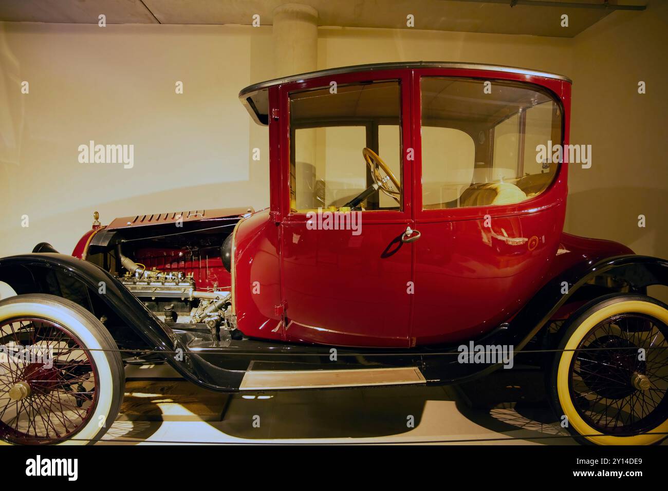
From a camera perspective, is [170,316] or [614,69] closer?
[170,316]

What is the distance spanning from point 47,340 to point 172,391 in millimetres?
868

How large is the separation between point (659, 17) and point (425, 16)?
6.16ft

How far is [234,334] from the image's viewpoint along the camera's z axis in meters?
2.06

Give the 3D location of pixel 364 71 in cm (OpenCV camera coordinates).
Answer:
(15, -86, 172)

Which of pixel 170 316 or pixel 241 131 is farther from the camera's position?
pixel 241 131

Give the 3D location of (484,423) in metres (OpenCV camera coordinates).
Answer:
(0.87, 1.02, 2.01)

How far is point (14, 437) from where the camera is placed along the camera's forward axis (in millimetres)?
1689

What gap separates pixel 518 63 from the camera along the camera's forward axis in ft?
12.4

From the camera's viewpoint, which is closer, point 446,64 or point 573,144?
point 446,64

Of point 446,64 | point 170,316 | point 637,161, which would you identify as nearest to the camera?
point 446,64

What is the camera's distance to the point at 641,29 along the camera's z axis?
2992 mm

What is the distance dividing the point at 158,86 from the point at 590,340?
14.2 ft

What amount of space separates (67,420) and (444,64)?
9.13ft

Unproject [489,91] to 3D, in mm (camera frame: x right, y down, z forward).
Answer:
(836, -827, 1871)

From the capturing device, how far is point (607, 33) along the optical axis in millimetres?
3322

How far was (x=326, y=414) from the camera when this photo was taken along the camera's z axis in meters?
2.09

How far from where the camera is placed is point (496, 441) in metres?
1.85

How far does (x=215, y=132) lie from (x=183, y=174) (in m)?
0.56

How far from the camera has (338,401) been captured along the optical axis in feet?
7.34

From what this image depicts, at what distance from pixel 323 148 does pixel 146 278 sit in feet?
4.63

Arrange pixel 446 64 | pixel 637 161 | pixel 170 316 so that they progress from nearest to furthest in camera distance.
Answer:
1. pixel 446 64
2. pixel 170 316
3. pixel 637 161
